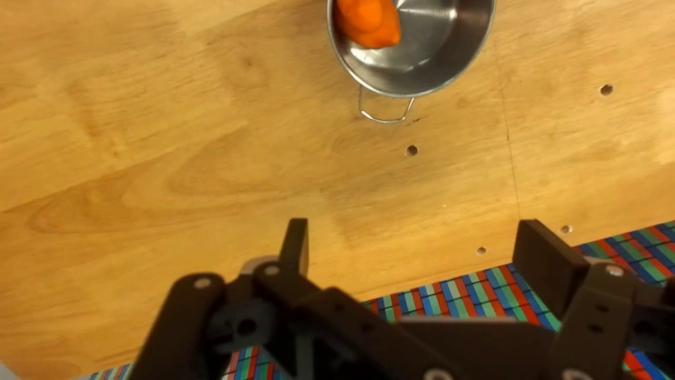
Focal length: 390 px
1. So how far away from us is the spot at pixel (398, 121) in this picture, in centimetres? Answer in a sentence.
The z-distance from the camera to the spot at pixel (398, 121) is 31.7 centimetres.
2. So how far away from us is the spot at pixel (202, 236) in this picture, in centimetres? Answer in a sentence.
The z-distance from the camera to the spot at pixel (202, 236) is 37.2 centimetres.
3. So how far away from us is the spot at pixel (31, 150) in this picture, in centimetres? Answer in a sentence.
The z-distance from the camera to the spot at pixel (31, 150) is 32.7 centimetres.
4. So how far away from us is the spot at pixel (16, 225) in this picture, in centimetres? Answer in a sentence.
The z-distance from the camera to the spot at pixel (16, 225) is 36.3 centimetres.
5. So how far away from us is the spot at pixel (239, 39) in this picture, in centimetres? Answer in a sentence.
The z-distance from the camera to the spot at pixel (239, 39) is 28.8 centimetres.
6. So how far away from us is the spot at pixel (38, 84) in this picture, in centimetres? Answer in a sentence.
The z-distance from the camera to the spot at pixel (38, 84) is 30.1 centimetres.
